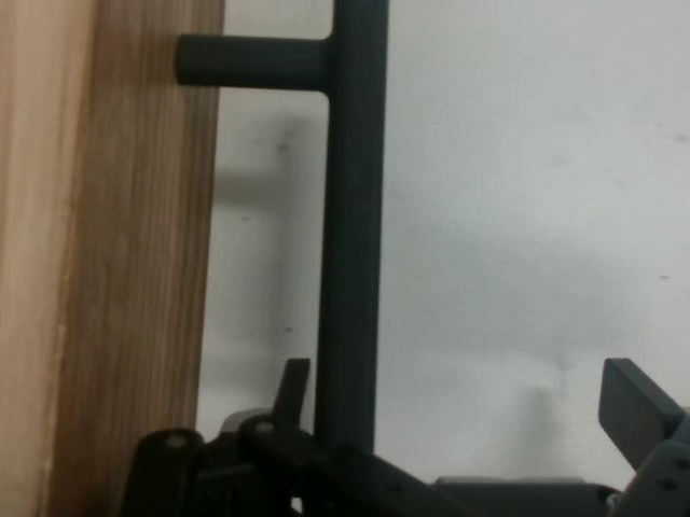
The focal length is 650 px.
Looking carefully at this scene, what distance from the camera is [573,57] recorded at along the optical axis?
0.819ft

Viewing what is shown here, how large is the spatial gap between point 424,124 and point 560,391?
109 mm

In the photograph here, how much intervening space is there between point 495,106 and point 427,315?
0.083 m

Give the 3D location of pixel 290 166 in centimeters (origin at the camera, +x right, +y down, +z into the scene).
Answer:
(-2.1, -3.4, 24.3)

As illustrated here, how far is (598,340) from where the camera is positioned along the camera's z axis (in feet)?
0.763

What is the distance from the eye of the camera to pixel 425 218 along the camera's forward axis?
0.787 ft

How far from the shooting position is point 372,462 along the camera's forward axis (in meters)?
0.109

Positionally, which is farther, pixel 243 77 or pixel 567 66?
pixel 567 66

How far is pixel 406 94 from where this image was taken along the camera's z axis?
0.247m

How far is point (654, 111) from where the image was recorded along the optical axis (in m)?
0.246

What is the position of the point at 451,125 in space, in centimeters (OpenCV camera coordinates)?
(4.0, -5.0, 24.6)

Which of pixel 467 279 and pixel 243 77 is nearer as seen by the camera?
pixel 243 77

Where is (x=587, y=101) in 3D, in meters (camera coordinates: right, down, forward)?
(0.091, -0.059, 0.247)

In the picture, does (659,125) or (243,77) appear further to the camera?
(659,125)

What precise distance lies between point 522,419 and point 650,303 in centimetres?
6.2

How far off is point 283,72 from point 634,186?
150 mm

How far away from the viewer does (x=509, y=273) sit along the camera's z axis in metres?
0.237

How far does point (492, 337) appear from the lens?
9.17 inches

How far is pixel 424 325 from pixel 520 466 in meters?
0.058

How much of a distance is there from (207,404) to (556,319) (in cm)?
12.7

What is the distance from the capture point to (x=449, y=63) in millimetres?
249
